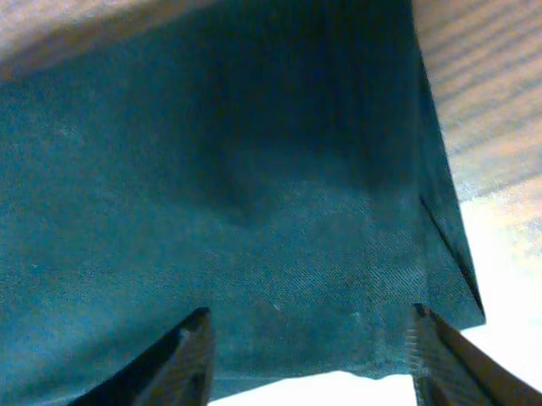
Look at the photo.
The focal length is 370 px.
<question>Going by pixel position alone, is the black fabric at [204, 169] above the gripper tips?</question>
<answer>yes</answer>
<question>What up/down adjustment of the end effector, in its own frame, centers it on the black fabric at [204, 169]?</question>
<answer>3.0 centimeters up</answer>
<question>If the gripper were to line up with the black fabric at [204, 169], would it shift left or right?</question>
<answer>left</answer>
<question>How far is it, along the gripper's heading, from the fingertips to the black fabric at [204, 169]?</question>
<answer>roughly 4.4 centimeters</answer>
